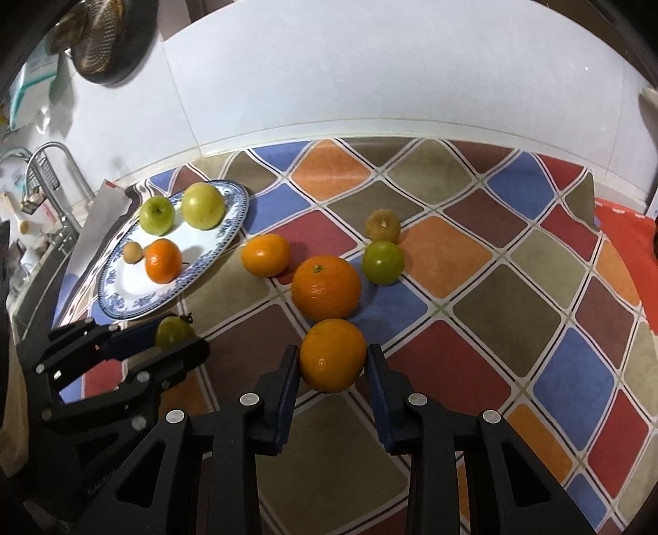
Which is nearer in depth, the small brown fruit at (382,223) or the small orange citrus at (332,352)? Depth-wise, of the small brown fruit at (382,223) and the small orange citrus at (332,352), the nearer is the small orange citrus.
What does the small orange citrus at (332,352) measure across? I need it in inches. To grasp the small orange citrus at (332,352), the gripper must open about 1.1 inches.
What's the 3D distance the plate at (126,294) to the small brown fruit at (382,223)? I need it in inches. From the plate at (126,294) to the small brown fruit at (382,223) it is 10.2 inches.
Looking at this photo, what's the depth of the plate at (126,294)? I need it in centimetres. The plate at (126,294) sits 20.1 centimetres from the camera.
